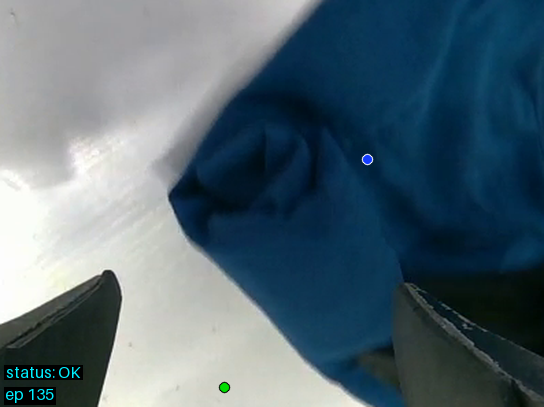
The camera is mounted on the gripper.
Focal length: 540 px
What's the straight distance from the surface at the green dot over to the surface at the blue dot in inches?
5.2 inches.

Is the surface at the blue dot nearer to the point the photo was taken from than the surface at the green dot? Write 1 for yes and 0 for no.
1

